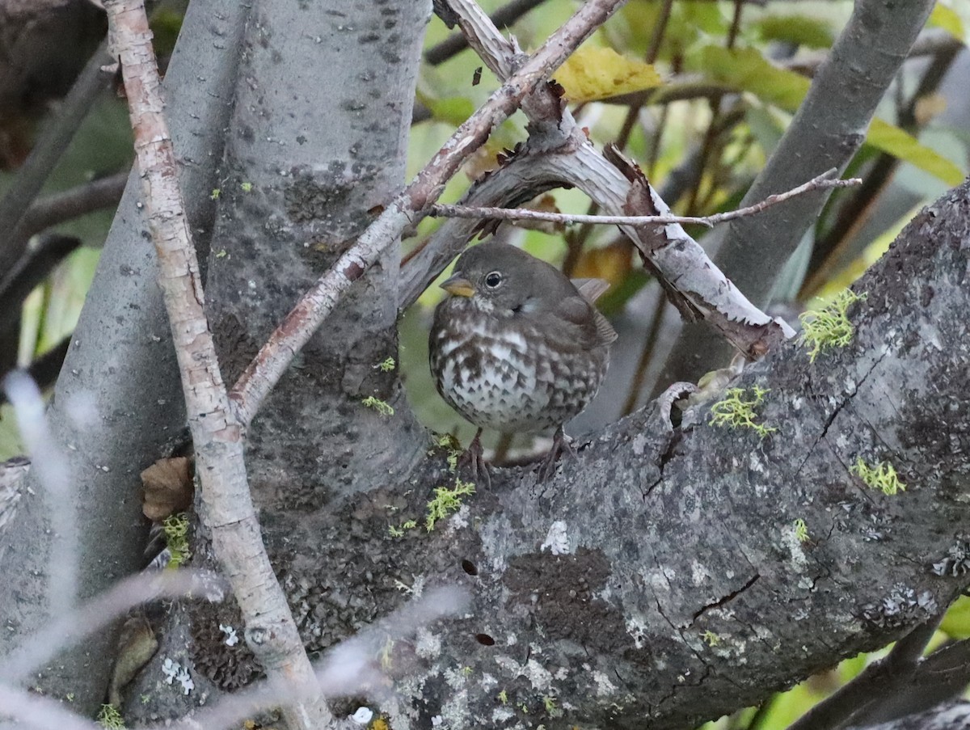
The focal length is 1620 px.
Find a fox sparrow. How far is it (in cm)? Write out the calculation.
Pixel: (518, 344)
Edge pixels: (495, 242), (545, 477)
Apparent size = √((545 − 495)² + (477 − 242)²) = 240 px
Real size ≈ 12.8 cm
Depth = focal length × real size ÷ apparent size = 1620 × 12.8 ÷ 240 = 86.4 cm
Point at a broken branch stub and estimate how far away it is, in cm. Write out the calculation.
Pixel: (693, 271)
Edge pixels: (603, 150), (762, 354)
Apparent size = √((762 − 603)² + (354 − 150)²) = 259 px
Real size ≈ 11.0 cm
Depth = focal length × real size ÷ apparent size = 1620 × 11.0 ÷ 259 = 68.8 cm
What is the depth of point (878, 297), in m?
0.58
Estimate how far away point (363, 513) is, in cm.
68.3
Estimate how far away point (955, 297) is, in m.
0.56
